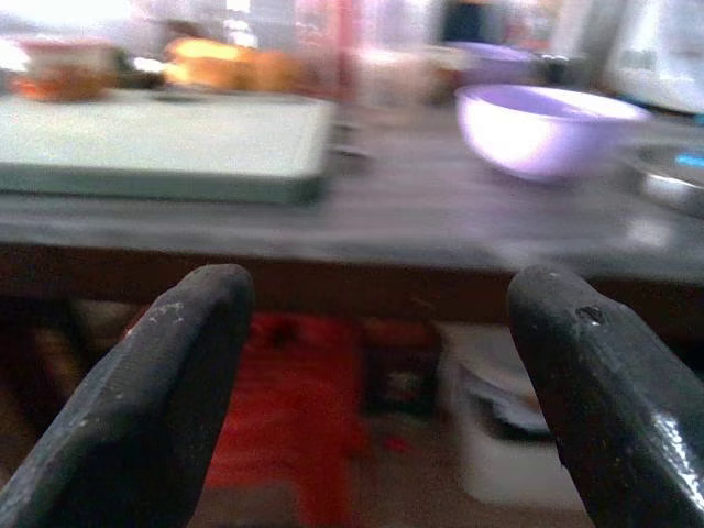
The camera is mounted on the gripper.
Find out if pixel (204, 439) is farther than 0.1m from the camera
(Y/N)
N.
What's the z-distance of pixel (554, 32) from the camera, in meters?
About 0.726m.
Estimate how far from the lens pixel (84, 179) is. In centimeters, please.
About 27.0cm.
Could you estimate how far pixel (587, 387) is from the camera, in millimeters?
About 67mm.
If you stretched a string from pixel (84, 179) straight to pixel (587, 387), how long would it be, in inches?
About 11.6in.
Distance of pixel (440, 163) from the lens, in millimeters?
About 371mm.
